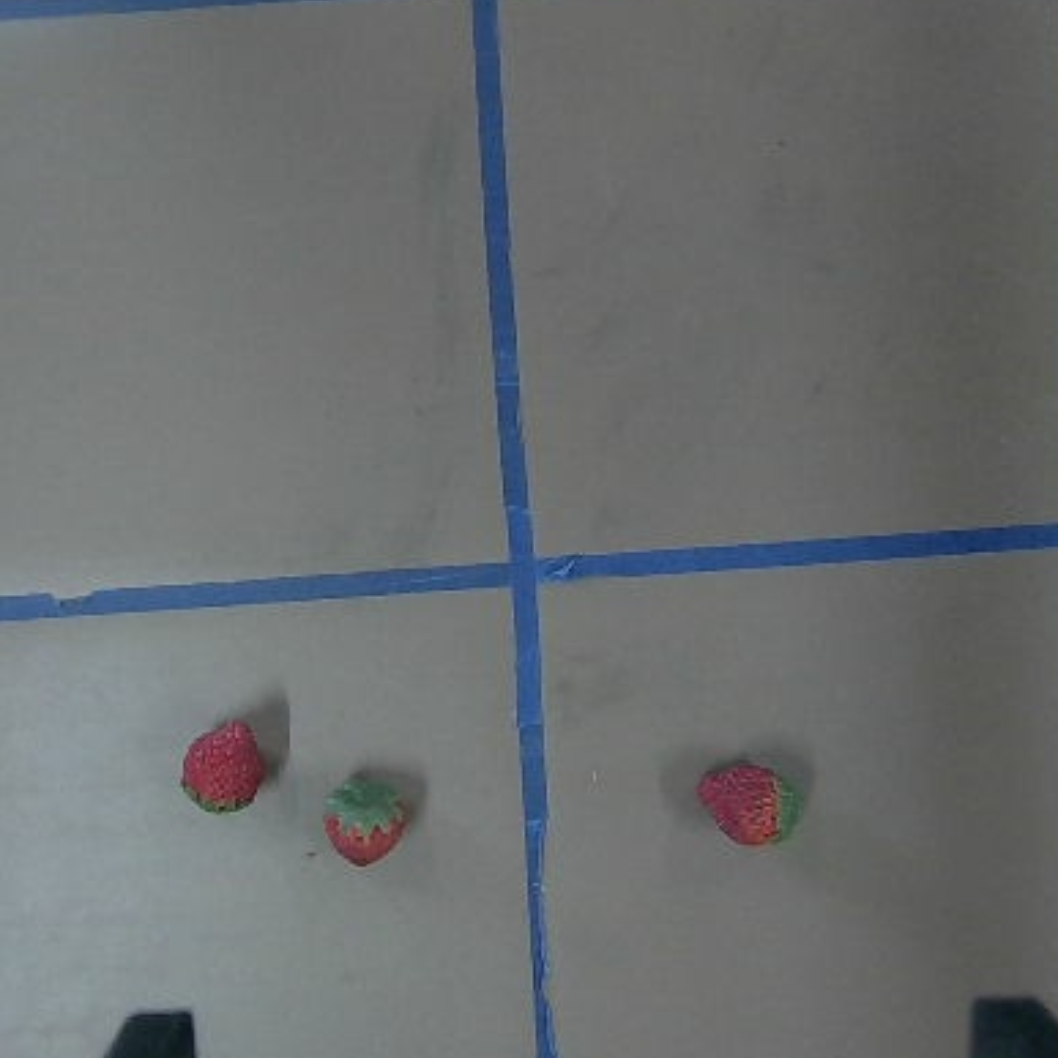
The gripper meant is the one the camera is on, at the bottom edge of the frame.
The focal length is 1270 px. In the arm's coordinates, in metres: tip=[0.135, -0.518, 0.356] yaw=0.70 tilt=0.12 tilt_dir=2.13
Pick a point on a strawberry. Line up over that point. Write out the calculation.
Strawberry: at (222, 764)
Where the gripper would land: (505, 735)
Error right in the picture ≈ -0.109 m
Error up in the picture ≈ -0.005 m
Picture right, in the arm's axes = (cos(yaw), sin(yaw)) = (cos(0.70), sin(0.70)) = (0.765, 0.644)
Picture up, in the arm's axes = (-sin(yaw), cos(yaw)) = (-0.644, 0.765)
Move = error right × picture right + error up × picture up = -0.109 × (0.765, 0.644) + (-0.005) × (-0.644, 0.765) = (-0.080, -0.074) m
Goal = tip + move = (0.135, -0.518) + (-0.080, -0.074) = (0.055, -0.592) m
Length of the move = √((-0.080)² + (-0.074)²) = 0.109 m
Lined up to begin with (within 0.02 m)? 0.109 ≥ 0.02, so no
